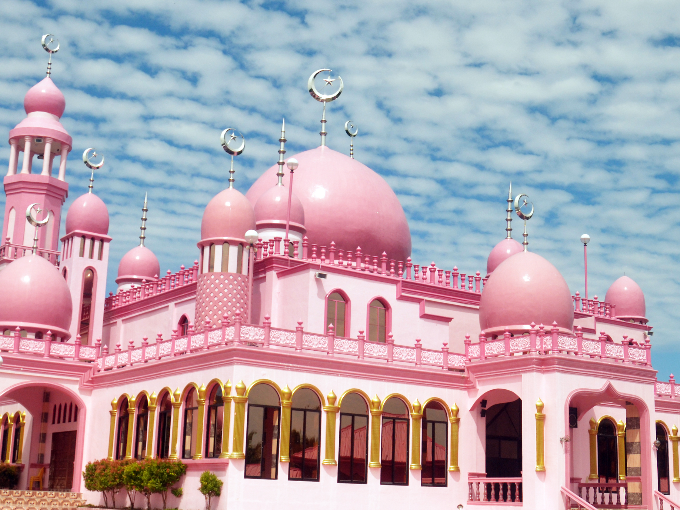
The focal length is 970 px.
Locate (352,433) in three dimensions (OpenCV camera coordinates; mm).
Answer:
(381, 5429, 29382)

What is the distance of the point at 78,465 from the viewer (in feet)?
113

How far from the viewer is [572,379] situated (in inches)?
1142

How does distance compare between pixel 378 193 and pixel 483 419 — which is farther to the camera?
pixel 378 193

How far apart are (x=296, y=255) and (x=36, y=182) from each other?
1400 centimetres

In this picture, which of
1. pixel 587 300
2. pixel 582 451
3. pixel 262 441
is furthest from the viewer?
pixel 587 300

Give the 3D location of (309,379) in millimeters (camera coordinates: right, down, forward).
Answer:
(-906, 3702, 28708)

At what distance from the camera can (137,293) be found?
40551mm

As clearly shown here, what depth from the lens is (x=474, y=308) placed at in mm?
37235

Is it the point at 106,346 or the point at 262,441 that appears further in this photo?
the point at 106,346

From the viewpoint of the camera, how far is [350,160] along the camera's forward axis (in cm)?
3935

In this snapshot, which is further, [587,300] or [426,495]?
[587,300]

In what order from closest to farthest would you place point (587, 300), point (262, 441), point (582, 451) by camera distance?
point (262, 441)
point (582, 451)
point (587, 300)

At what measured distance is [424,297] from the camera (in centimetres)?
3595

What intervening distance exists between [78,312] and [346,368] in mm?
14981

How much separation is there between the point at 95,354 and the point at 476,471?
14.7m

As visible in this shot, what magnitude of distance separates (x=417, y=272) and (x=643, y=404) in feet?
31.7

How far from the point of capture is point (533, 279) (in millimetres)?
31551

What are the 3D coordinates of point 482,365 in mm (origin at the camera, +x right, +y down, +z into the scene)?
(4549, 3534, 30953)

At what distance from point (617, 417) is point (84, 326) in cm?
2267

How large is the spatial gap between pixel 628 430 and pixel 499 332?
5327 millimetres

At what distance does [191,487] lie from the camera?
92.6 feet

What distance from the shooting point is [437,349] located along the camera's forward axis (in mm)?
34936
